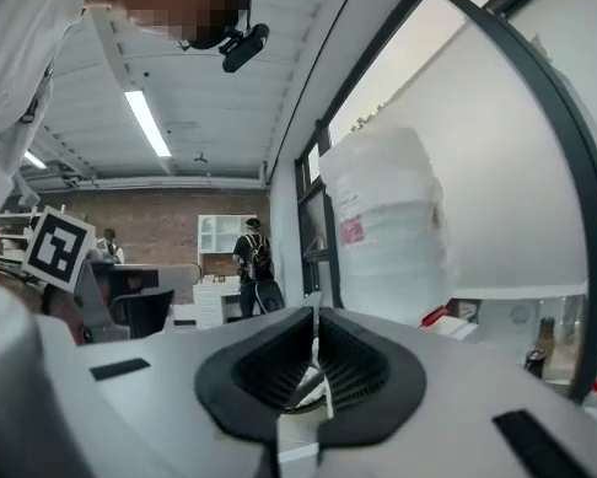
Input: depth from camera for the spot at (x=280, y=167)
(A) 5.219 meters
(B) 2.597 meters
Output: B
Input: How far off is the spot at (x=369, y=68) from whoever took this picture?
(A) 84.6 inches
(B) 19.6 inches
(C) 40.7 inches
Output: C
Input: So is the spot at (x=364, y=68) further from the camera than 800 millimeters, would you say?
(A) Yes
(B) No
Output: A
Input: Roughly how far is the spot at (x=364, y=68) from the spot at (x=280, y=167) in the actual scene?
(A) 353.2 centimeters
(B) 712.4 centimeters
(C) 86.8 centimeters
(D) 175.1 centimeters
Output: D
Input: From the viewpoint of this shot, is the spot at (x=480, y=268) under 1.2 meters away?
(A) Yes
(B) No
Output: A
